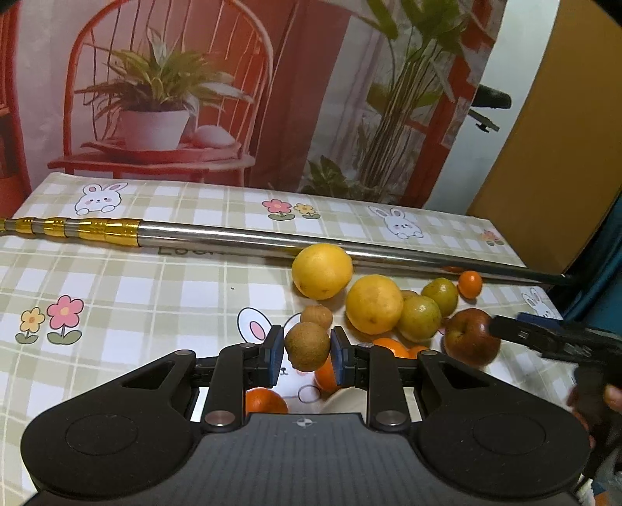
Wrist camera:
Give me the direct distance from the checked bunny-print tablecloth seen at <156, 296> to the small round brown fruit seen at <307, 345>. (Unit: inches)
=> 6.9 inches
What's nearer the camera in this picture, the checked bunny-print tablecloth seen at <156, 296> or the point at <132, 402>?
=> The point at <132, 402>
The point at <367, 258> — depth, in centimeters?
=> 32.5 centimeters
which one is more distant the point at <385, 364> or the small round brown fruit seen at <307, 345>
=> The small round brown fruit seen at <307, 345>
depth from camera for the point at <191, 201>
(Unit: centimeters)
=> 35.6 centimeters
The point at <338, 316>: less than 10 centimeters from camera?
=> No
